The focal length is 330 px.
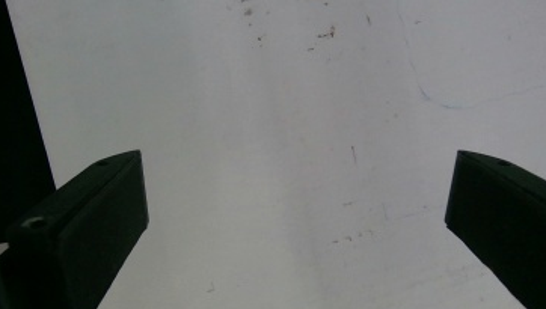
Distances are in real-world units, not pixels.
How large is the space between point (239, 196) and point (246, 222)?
21mm

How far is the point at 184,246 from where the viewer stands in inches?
10.34

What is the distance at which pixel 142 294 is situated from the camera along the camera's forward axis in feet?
0.87

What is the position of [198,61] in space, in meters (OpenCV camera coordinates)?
(-0.059, -0.074, 0.255)

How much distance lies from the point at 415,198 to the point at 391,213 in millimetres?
23

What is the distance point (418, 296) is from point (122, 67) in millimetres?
299

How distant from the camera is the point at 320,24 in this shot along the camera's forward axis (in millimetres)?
255

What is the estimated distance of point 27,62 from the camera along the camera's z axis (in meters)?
0.25

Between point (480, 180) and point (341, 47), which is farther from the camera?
point (341, 47)

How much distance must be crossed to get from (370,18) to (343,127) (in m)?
0.09

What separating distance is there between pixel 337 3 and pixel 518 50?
0.15m

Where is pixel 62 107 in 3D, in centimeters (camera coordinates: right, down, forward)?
(-16.8, -3.7, 25.5)

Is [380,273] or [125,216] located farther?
[380,273]

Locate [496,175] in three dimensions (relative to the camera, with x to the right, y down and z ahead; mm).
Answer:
(55, 5, 81)

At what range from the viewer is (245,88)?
0.26 meters

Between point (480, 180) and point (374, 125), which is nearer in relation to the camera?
point (480, 180)

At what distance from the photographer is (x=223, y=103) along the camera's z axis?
25.7 cm

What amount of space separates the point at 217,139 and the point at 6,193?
0.18 meters

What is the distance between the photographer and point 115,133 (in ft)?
0.84

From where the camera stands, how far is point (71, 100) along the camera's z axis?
0.26 meters

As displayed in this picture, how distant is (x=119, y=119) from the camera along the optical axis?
256 millimetres
